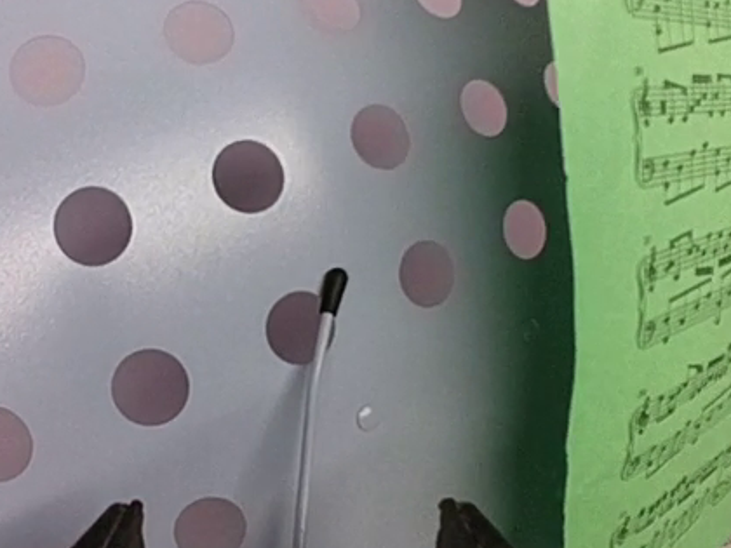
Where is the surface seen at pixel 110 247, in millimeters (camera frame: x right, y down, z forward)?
(-63, -6, 137)

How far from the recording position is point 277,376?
15.6 centimetres

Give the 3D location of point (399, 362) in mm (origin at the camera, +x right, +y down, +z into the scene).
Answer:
(10, 26, 173)

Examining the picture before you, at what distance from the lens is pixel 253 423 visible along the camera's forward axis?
153 millimetres

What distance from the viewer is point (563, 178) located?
0.208m

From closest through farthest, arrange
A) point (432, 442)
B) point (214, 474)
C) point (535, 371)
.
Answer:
point (214, 474) < point (432, 442) < point (535, 371)

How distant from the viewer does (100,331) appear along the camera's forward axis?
0.135m

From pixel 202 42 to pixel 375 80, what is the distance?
0.174 feet

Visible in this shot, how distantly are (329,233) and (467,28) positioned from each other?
0.090 meters

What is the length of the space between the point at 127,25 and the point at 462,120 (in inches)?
4.21

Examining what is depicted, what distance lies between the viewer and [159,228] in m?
0.143

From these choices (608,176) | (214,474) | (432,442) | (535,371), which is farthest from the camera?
(535,371)

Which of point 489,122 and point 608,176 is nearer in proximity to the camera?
point 608,176

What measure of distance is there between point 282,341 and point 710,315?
0.122 meters

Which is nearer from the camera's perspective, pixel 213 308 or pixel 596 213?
pixel 596 213

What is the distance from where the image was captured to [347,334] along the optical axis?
0.165 metres

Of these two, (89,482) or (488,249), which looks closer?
(89,482)

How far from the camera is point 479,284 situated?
0.187 m

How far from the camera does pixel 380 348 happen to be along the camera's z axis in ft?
0.557

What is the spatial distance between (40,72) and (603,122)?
0.137 meters

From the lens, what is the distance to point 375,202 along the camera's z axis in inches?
6.72

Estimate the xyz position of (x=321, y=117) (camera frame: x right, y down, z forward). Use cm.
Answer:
(-1.2, -4.4, 16.4)
